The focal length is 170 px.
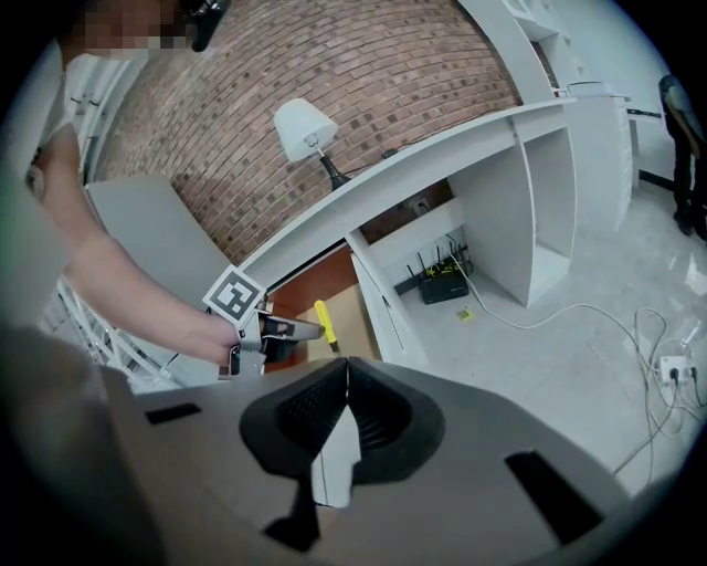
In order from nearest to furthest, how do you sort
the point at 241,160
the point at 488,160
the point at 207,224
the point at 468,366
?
the point at 488,160, the point at 468,366, the point at 241,160, the point at 207,224

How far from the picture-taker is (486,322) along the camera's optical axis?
2.009 ft

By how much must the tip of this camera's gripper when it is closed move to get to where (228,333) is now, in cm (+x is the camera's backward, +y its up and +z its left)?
(-8.0, -1.7, 15.6)

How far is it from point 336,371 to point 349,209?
1.051 ft

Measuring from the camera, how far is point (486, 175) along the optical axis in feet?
1.387

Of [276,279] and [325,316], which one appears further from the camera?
[276,279]

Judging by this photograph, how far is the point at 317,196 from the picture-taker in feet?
2.615

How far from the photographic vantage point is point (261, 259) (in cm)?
36.9

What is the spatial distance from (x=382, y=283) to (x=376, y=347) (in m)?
0.196

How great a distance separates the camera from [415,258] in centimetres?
92.5

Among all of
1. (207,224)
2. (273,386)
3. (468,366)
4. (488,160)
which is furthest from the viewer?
(207,224)

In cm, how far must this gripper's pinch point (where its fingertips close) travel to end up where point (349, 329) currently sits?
30.1

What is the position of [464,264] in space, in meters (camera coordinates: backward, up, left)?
(-0.870, 0.091, -0.667)

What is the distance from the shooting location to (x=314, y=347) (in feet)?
1.392

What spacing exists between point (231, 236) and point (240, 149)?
489 mm

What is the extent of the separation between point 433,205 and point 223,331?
3.352 feet

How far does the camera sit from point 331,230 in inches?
13.88

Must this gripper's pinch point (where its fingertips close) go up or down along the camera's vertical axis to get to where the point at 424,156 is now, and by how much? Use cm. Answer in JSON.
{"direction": "up", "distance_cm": 30.9}

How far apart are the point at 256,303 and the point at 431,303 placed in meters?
0.885

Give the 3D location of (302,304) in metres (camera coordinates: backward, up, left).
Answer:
(-0.504, -0.075, 0.152)

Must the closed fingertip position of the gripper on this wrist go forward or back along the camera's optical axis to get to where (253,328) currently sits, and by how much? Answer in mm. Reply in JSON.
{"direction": "forward", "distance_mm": 91}

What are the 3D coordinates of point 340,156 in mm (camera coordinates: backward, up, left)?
(-705, 604, 50)

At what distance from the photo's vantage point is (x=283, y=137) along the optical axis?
0.455 m

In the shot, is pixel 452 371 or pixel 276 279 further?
pixel 452 371

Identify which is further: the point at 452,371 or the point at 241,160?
the point at 241,160

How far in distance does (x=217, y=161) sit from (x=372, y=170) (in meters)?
0.976

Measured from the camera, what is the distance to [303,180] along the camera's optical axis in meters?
0.752
